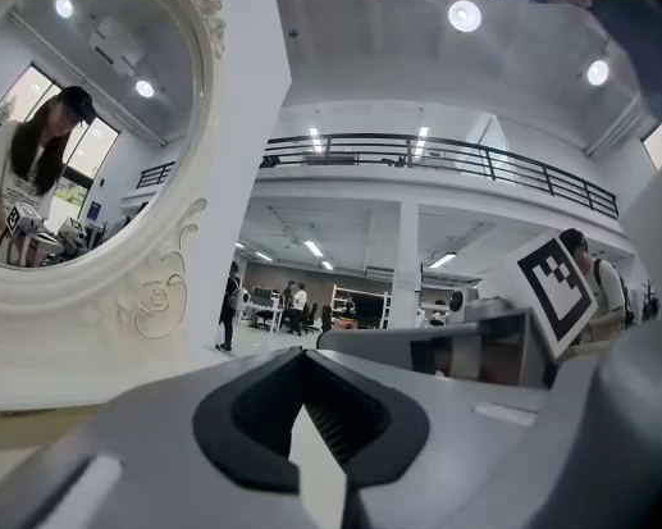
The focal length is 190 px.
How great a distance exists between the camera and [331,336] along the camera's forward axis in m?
0.128

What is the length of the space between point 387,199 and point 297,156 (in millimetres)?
1789

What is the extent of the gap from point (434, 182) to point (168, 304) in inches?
113.25

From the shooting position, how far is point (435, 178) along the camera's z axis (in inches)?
92.29

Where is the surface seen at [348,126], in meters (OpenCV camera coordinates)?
(0.508, -3.231, 3.970)

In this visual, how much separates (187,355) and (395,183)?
2.745m

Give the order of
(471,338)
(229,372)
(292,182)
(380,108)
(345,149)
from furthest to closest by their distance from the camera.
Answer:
(380,108), (345,149), (292,182), (471,338), (229,372)

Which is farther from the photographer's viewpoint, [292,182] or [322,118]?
[322,118]

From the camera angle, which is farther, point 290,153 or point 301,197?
point 290,153

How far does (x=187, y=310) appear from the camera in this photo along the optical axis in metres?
0.373

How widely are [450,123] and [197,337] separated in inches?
224.06

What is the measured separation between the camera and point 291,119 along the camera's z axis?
4.030 m

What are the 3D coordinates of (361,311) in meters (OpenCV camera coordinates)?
(0.878, 1.333, 5.412)

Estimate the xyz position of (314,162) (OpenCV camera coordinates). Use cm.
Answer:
(-23.2, -163.3, 284.0)

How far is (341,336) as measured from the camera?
123 mm

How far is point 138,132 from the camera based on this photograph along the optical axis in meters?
3.218

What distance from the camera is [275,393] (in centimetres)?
8.0

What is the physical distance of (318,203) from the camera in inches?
111.17

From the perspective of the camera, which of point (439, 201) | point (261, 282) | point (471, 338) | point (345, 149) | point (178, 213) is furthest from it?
point (261, 282)

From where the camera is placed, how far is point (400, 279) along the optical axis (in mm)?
2137

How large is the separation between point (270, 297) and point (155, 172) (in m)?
5.067

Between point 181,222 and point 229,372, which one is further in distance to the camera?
point 181,222

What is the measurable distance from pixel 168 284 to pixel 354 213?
298.8cm
